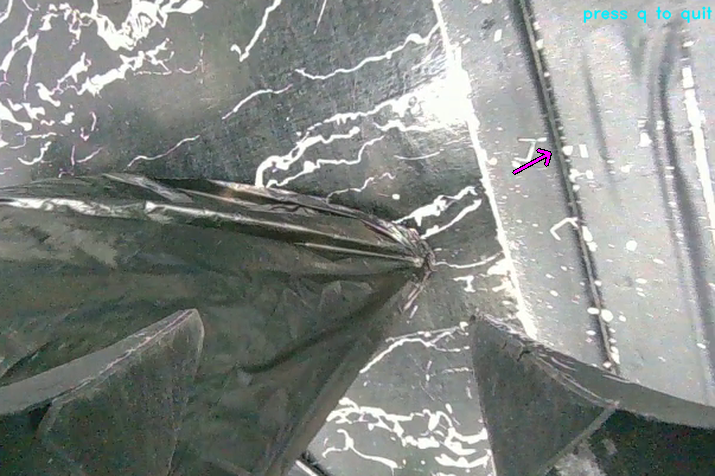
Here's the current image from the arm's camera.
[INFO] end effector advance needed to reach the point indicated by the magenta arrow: 14.1 centimetres
